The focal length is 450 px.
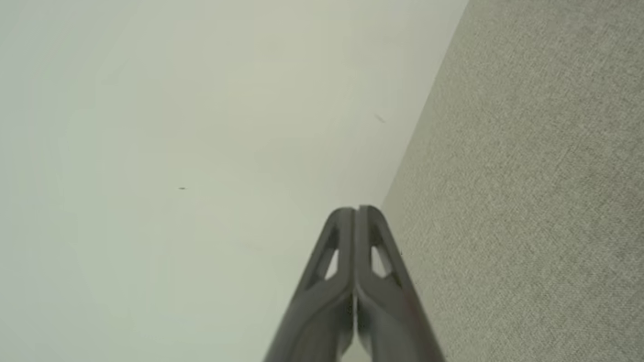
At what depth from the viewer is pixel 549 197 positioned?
0.769 feet

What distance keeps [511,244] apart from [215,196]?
20.31 inches

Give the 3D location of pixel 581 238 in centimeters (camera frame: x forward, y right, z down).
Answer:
(20.4, 12.4, 2.8)

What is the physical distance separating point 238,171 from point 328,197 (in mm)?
137

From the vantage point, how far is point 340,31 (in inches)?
22.19

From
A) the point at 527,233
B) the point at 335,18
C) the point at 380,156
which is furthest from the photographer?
the point at 380,156

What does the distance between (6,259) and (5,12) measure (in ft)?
1.317

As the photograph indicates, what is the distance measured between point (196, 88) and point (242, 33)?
0.321 ft

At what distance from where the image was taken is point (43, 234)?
0.736 meters

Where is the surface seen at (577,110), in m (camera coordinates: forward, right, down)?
(0.228, 0.137, -0.038)

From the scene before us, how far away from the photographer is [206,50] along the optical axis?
58.6 centimetres

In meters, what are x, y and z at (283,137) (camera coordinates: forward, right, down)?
(0.644, -0.052, -0.062)

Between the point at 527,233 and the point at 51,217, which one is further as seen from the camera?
the point at 51,217

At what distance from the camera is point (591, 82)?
0.223 m

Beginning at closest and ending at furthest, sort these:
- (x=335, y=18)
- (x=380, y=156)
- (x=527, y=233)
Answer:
(x=527, y=233)
(x=335, y=18)
(x=380, y=156)

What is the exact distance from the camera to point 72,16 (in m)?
0.568

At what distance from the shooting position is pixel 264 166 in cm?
66.9

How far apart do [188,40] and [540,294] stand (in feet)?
1.668

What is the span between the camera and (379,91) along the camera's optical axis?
23.62 inches

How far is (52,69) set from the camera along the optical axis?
0.603 m

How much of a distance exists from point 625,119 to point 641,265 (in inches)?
2.68

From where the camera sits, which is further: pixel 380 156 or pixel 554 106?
pixel 380 156

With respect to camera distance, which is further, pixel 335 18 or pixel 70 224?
pixel 70 224
